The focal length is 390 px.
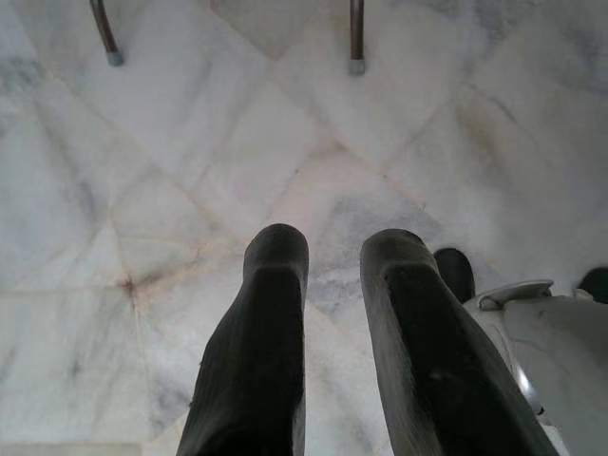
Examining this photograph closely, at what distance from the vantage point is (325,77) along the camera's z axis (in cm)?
64.3

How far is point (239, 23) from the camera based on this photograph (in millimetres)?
670

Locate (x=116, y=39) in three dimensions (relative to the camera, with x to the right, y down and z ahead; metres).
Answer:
(-0.356, -0.351, 0.718)

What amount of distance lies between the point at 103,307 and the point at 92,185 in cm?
23.3

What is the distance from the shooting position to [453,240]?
24.01 inches

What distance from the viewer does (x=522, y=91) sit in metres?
0.59

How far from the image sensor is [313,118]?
648 mm

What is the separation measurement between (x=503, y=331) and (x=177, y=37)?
0.69m

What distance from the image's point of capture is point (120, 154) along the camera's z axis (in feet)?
2.36

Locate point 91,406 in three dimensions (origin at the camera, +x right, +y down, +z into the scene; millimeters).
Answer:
(-416, 348, 742)

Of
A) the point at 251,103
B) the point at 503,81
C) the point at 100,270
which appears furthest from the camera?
the point at 100,270

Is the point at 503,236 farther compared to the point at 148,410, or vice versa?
the point at 148,410

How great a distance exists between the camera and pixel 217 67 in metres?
0.68

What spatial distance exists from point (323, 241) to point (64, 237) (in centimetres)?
51.1

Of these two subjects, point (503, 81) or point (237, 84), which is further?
point (237, 84)

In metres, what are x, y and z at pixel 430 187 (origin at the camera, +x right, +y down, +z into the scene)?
(0.198, -0.062, 0.615)

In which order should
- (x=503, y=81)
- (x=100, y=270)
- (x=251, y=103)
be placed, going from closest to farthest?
(x=503, y=81) < (x=251, y=103) < (x=100, y=270)

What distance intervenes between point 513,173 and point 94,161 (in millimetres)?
738

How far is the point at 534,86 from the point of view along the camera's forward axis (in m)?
0.59

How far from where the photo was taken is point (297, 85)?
2.137ft

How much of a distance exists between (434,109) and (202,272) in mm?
478

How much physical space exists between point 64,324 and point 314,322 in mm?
501

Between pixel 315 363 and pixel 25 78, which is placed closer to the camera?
pixel 315 363
